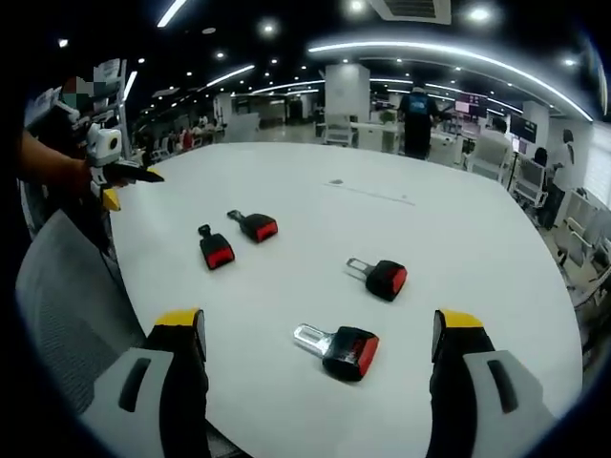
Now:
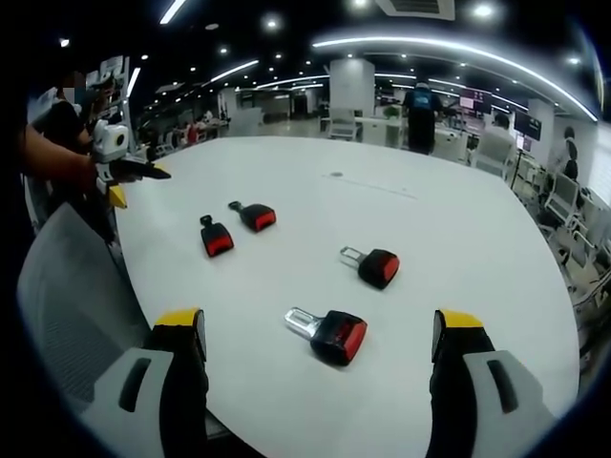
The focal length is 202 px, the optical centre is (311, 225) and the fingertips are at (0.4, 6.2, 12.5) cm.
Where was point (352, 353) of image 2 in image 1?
[365, 369]
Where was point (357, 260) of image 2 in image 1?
[364, 271]
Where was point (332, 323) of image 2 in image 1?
[344, 340]
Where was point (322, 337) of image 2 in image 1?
[334, 354]
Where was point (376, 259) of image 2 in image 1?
[384, 270]
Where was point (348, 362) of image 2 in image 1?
[361, 377]
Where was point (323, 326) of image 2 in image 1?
[334, 343]
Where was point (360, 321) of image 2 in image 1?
[372, 336]
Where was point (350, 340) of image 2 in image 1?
[363, 356]
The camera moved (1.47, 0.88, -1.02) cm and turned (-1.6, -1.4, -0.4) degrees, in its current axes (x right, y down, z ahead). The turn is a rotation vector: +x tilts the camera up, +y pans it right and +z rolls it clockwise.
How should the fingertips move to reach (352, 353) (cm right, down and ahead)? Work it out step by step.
Same point in image 1: (365, 369)
Lens distortion: too large to triangulate
Estimated depth ≈ 17.2 cm
Right of the camera ≈ 4.2 cm
Down from the camera ≈ 12.9 cm
From the fingertips = (right, down, depth) − fingertips = (4.2, 12.9, 17.2) − (0.4, 6.2, 12.5) = (3.8, 6.7, 4.7) cm
Between the fingers? no
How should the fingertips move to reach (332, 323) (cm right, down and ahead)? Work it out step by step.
Same point in image 1: (344, 340)
Lens distortion: too large to triangulate
Estimated depth ≈ 19.3 cm
Right of the camera ≈ 2.2 cm
Down from the camera ≈ 10.3 cm
From the fingertips = (right, down, depth) − fingertips = (2.2, 10.3, 19.3) − (0.4, 6.2, 12.5) = (1.8, 4.1, 6.8) cm
Between the fingers? no
